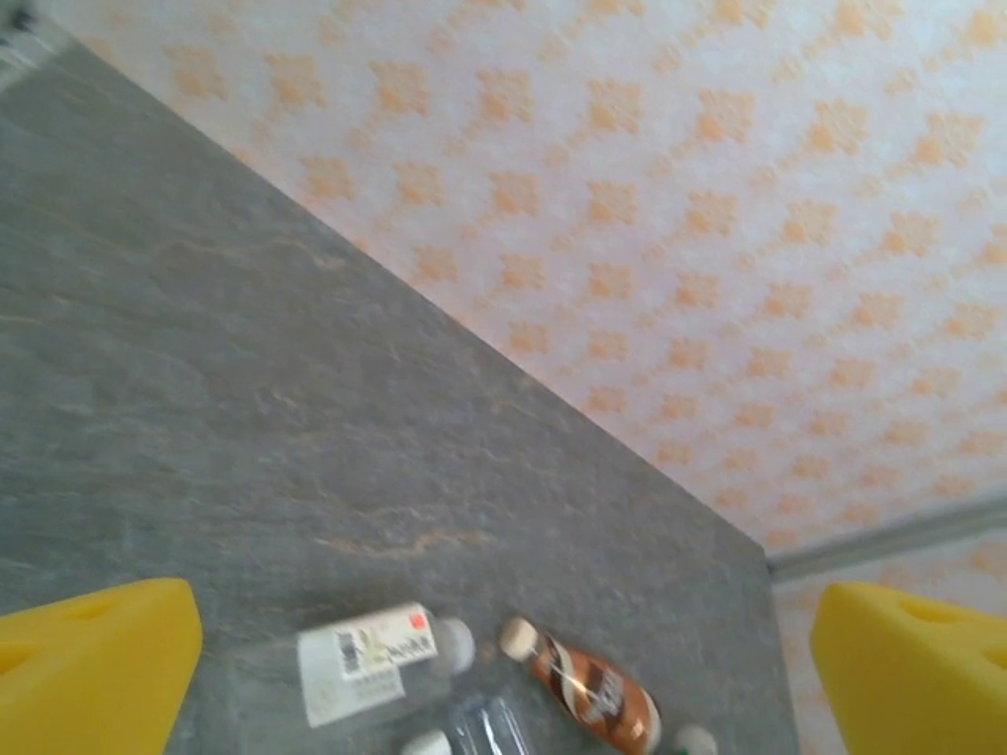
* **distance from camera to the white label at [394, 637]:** 42.9 centimetres.
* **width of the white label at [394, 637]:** 3.6 centimetres.
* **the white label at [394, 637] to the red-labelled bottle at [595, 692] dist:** 21.2 centimetres.
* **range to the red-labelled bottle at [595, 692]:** 53.5 centimetres.
